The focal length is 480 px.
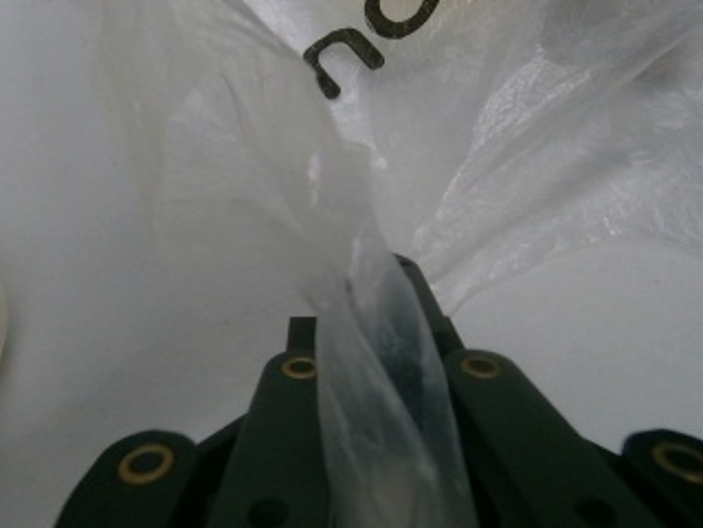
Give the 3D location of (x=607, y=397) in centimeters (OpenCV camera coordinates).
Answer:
(5.9, 3.1, 11.5)

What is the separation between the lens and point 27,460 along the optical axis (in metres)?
0.095

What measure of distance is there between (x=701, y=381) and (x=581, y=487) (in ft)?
0.289

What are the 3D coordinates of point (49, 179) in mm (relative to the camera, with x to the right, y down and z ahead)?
(-87, -24, 131)

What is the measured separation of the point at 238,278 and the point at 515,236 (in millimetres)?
76

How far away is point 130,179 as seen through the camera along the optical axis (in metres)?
0.123

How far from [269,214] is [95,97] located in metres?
0.078

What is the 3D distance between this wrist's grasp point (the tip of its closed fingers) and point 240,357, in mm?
31

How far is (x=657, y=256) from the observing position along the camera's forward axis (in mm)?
132

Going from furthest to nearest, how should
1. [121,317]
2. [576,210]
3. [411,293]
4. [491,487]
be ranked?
[576,210] > [121,317] > [411,293] > [491,487]

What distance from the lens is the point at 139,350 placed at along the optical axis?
0.109 metres

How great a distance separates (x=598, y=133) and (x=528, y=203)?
0.047 m

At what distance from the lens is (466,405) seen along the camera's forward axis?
2.64 inches

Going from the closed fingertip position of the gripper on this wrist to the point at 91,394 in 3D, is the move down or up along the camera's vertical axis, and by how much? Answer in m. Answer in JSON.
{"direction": "down", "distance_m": 0.022}

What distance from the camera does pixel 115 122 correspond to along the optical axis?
139mm

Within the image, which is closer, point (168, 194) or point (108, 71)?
point (168, 194)

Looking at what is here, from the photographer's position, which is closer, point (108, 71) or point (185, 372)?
point (185, 372)

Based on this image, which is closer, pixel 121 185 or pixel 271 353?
pixel 271 353

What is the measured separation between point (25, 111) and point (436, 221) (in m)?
0.132

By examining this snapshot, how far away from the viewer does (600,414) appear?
0.369 feet

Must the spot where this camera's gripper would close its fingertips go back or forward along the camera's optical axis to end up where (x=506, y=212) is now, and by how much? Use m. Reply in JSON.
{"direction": "forward", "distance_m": 0.024}

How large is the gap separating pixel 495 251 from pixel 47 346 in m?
0.114

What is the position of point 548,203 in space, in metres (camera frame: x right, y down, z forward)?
(0.056, -0.017, 0.142)

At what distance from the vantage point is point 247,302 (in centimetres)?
9.8

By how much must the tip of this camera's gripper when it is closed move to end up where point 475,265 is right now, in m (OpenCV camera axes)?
(0.031, -0.007, 0.011)

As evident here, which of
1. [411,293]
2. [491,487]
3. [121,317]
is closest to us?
[491,487]

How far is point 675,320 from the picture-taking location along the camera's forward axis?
0.127 m
